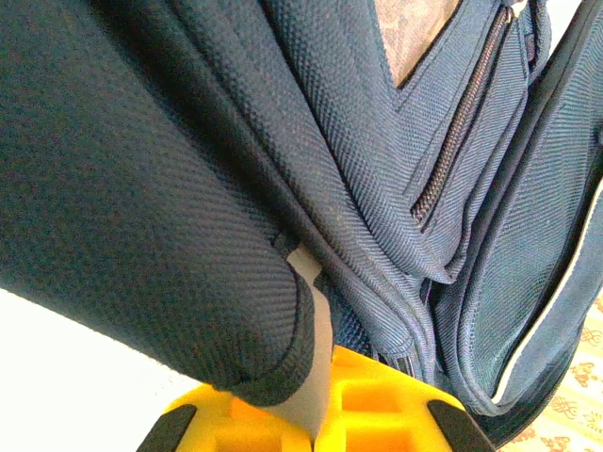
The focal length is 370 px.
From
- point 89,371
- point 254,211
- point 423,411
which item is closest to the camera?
point 423,411

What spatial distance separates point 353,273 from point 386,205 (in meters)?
0.02

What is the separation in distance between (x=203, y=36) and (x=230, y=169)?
0.088 feet

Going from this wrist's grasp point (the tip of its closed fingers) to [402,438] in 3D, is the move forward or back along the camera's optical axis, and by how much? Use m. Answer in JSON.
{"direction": "back", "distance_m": 0.034}

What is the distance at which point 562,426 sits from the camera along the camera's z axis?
0.64m

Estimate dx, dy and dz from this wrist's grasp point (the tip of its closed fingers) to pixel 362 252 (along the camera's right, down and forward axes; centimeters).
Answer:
(1.5, -2.7, 1.6)

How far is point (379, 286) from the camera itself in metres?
0.12

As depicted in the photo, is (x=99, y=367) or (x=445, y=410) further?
(x=99, y=367)

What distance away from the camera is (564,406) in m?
0.65

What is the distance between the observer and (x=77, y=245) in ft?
0.16

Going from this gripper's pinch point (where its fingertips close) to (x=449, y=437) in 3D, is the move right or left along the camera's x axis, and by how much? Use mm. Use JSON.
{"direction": "right", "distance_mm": 20}

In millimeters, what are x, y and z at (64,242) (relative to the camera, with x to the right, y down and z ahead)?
(-31, 2, 47)

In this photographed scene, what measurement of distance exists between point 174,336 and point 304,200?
47 mm

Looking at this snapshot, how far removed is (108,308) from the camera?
50 mm

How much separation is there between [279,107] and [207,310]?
0.05 meters

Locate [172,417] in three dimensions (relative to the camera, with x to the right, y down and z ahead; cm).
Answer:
(-2.2, 3.2, 6.1)

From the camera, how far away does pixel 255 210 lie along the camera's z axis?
0.287 feet

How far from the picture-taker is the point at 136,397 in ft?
0.55

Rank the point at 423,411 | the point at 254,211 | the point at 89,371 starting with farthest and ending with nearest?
1. the point at 89,371
2. the point at 254,211
3. the point at 423,411

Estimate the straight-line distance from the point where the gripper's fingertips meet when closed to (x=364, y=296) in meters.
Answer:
0.03

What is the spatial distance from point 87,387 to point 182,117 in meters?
0.14

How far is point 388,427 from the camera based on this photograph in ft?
0.19

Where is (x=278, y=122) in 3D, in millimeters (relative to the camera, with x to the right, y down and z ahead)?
(-6, -23, 81)

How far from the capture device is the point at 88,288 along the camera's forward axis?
4.9cm

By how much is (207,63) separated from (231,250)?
36 mm

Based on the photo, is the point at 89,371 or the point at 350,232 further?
the point at 89,371

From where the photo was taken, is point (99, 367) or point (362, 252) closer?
point (362, 252)
